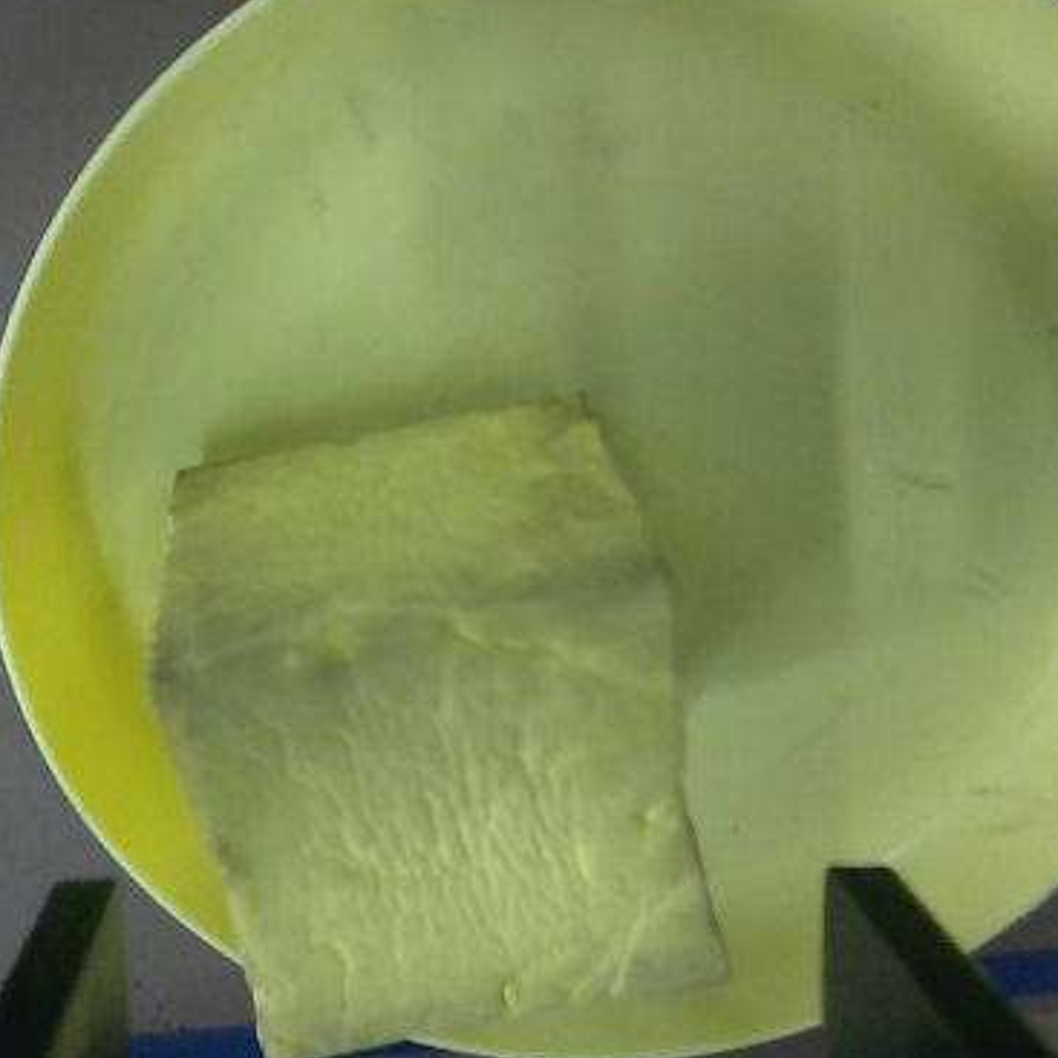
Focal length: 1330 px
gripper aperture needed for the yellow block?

2.4 in

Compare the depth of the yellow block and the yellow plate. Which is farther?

the yellow plate

